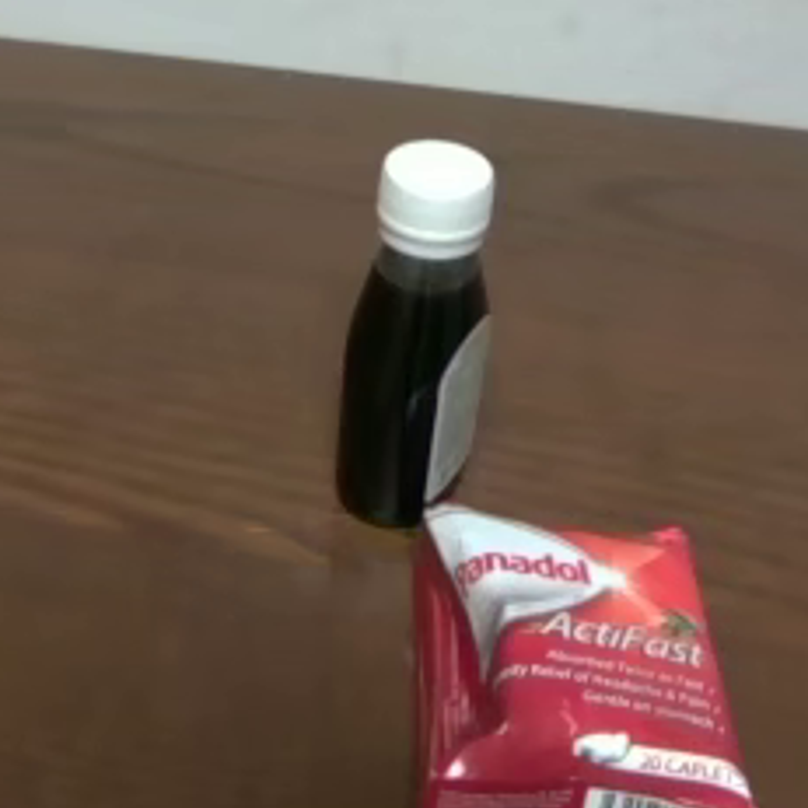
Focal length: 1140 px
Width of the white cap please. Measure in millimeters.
29

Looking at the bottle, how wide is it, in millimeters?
39

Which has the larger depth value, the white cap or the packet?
white cap

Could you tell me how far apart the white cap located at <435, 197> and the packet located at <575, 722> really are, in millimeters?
127

